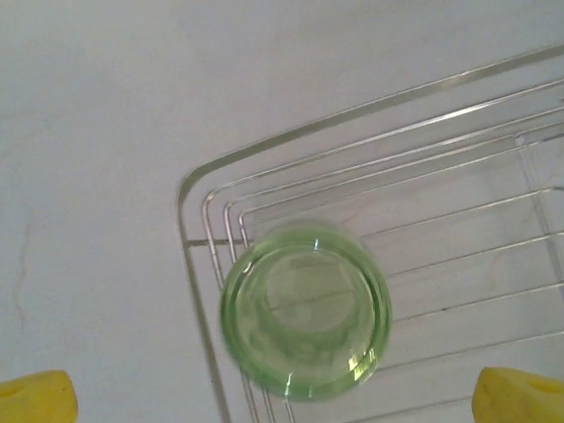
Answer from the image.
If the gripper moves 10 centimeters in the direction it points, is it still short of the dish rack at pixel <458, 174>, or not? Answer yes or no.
yes
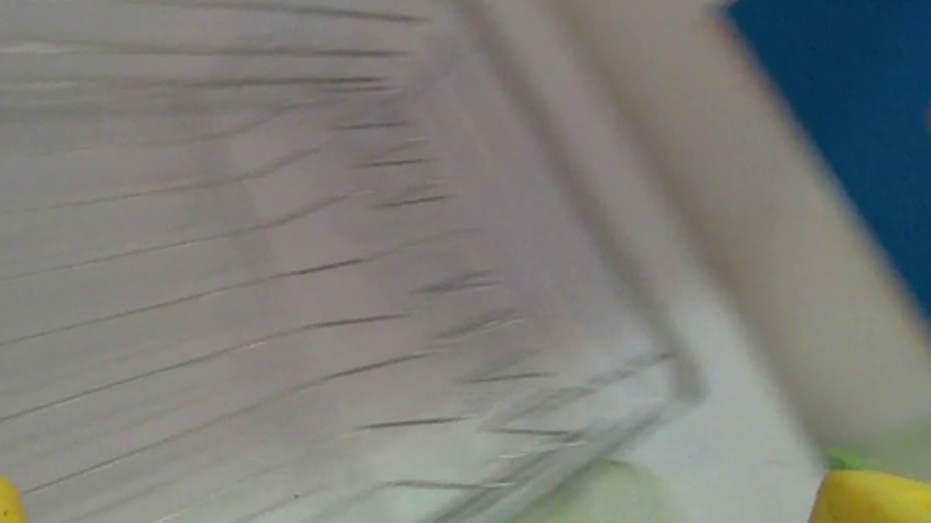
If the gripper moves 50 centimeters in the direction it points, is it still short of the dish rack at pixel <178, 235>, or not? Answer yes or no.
no
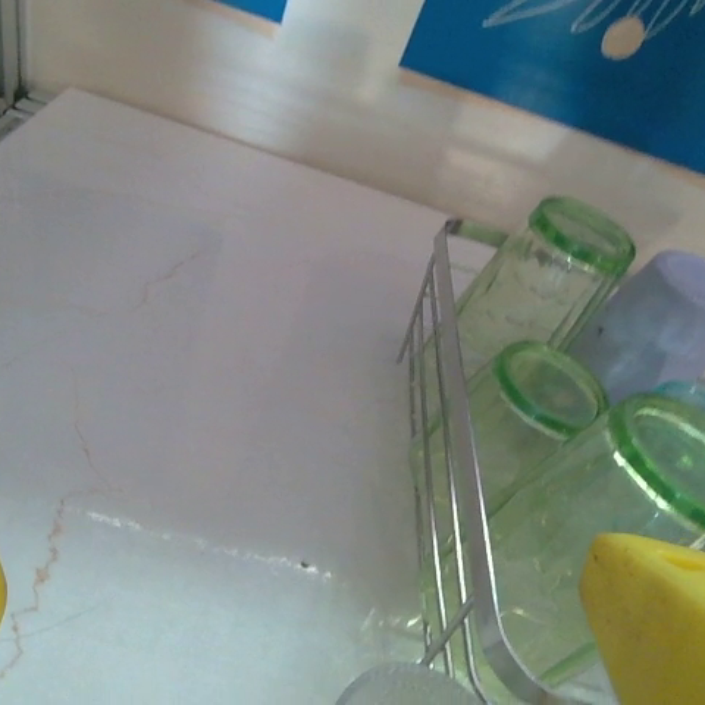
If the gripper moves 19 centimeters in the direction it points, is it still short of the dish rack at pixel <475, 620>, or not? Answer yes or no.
no
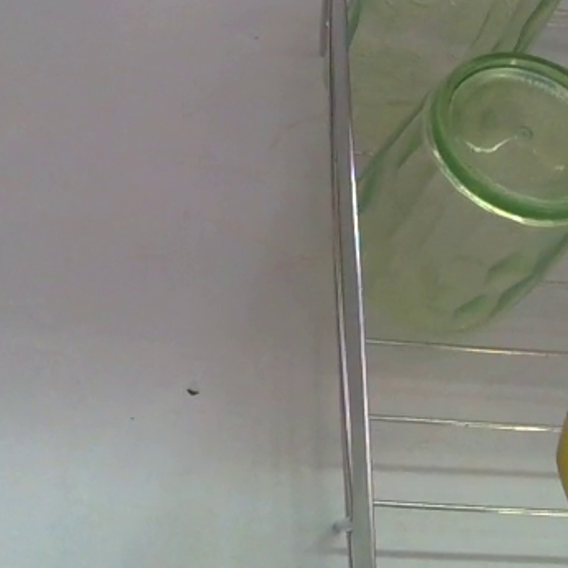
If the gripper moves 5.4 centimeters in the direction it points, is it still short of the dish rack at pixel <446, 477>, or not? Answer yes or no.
yes
